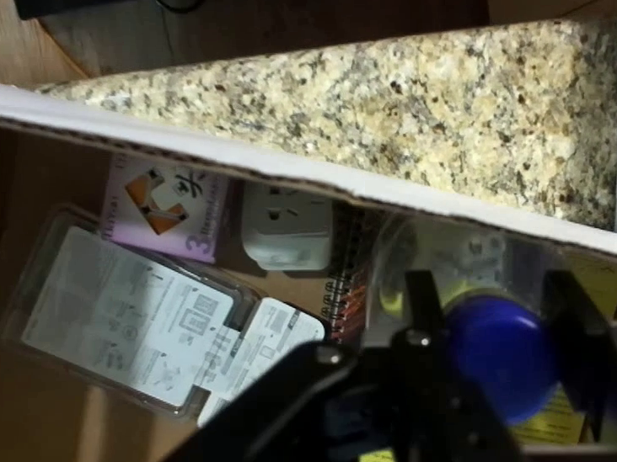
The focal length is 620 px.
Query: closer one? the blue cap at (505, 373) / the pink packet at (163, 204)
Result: blue cap
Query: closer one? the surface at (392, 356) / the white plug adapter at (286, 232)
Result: surface at (392, 356)
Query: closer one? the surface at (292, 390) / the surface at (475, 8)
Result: surface at (292, 390)
